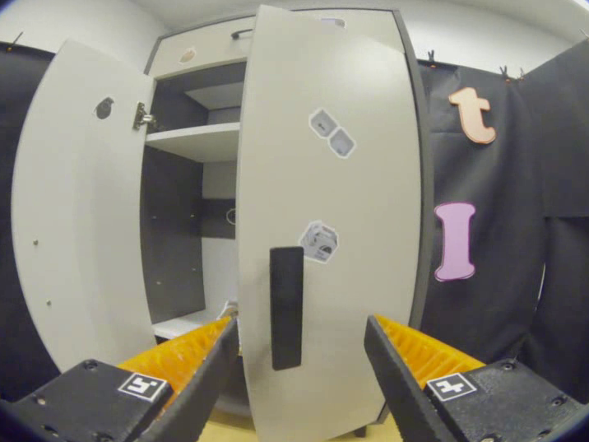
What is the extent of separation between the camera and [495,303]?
2.491ft

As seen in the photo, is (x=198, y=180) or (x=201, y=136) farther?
(x=198, y=180)

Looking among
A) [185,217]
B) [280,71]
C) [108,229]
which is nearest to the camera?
[280,71]

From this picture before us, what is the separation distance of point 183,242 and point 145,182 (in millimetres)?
218

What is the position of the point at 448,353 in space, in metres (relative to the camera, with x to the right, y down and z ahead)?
(0.069, 0.068, 0.090)

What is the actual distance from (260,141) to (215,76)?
326 millimetres

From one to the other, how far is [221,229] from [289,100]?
0.51 meters

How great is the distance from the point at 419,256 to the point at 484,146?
0.76 meters

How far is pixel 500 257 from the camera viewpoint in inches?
29.76

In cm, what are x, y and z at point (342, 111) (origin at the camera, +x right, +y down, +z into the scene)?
(5.7, -14.8, 28.8)

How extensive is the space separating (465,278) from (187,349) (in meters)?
0.96

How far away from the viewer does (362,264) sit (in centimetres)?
31.3

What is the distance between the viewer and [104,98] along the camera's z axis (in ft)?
1.00

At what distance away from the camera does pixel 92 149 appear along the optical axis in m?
0.31

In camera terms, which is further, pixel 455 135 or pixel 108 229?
pixel 455 135

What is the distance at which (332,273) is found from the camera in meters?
0.30

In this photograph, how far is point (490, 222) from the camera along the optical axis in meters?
0.76

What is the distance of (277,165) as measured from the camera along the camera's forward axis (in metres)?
0.26

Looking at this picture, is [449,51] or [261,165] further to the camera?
[449,51]

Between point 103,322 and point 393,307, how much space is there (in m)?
0.47

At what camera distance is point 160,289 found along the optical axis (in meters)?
0.51

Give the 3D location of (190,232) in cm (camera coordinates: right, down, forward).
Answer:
(-27.2, 3.5, 65.2)

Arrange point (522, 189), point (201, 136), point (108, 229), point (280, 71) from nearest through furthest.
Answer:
point (280, 71) → point (108, 229) → point (201, 136) → point (522, 189)
